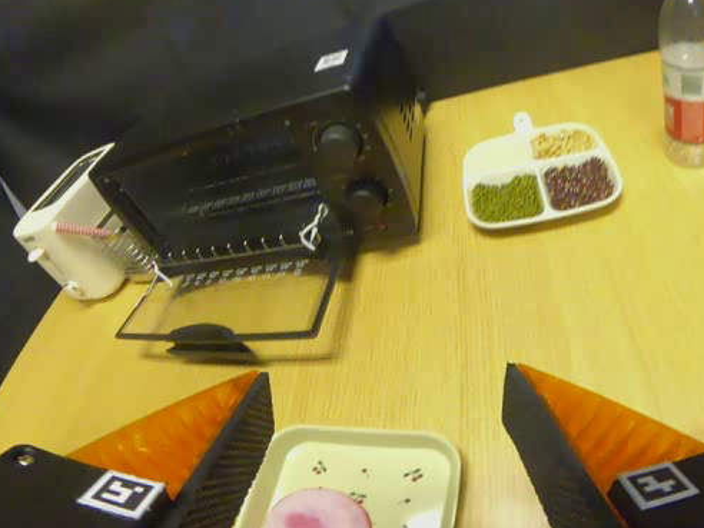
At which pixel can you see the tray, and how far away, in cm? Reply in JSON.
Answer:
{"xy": [419, 464], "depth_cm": 28.5}

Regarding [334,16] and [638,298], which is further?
[334,16]

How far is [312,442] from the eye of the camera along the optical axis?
0.328 metres

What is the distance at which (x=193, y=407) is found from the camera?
12.6 centimetres

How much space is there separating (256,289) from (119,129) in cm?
57.6

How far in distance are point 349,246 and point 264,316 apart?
0.395ft

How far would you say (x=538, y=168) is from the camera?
0.429 meters

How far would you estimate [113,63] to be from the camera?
658mm

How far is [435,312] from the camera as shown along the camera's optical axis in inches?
15.00

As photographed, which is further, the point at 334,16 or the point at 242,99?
the point at 334,16

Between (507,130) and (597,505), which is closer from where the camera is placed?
(597,505)

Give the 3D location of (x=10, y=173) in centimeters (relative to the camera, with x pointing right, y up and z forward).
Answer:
(-80.4, 19.1, 84.0)

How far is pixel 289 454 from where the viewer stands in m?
0.327

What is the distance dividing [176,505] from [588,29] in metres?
0.693

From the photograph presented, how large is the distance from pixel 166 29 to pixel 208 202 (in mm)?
356

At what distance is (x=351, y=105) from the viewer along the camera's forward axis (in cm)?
34.0

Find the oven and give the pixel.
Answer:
[261, 178]

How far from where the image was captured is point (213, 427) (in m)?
0.116

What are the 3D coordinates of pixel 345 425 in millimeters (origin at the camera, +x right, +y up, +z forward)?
(-6, -142, 334)
